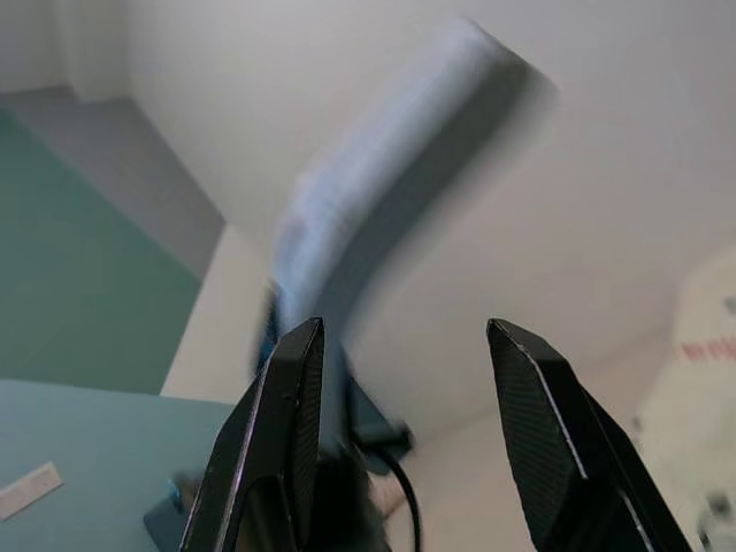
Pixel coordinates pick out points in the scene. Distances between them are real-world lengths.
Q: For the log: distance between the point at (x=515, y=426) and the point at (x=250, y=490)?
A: It's about 5.4 centimeters.
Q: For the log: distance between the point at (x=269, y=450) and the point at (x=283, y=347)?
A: It's about 2.6 centimeters.
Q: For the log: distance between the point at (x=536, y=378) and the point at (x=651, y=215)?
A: It's about 85.6 centimeters.
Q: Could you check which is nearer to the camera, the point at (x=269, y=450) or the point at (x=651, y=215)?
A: Going with the point at (x=269, y=450).
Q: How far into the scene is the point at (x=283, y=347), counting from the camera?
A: That's 9.1 centimeters.
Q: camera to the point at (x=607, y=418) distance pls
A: Somewhere near 7.5 centimeters.
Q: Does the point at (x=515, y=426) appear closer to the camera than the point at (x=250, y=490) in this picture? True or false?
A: False
